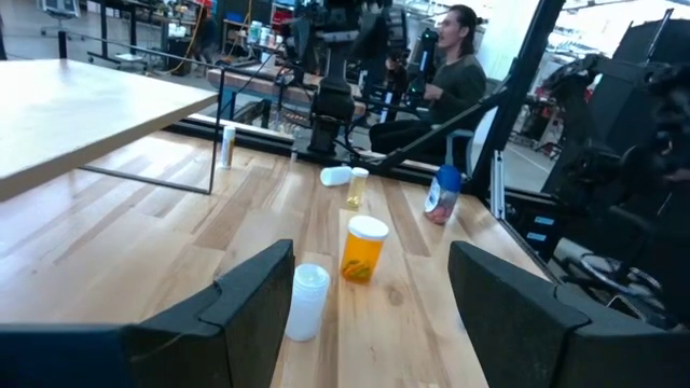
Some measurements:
Give the vector from the gripper fingertips to the white bottle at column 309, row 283 in cm, in the camera frame with x right, y forward, z up.

(-4.1, 17.9, -5.3)

